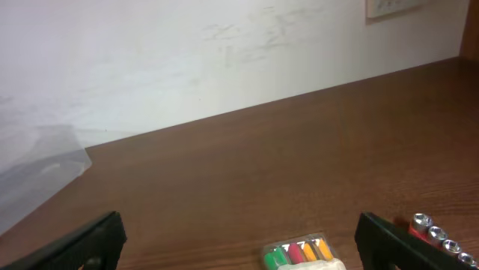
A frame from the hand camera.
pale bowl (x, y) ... no pale bowl in view
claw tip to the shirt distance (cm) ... shirt not visible
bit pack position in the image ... <303, 253>
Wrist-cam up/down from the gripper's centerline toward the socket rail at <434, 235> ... down
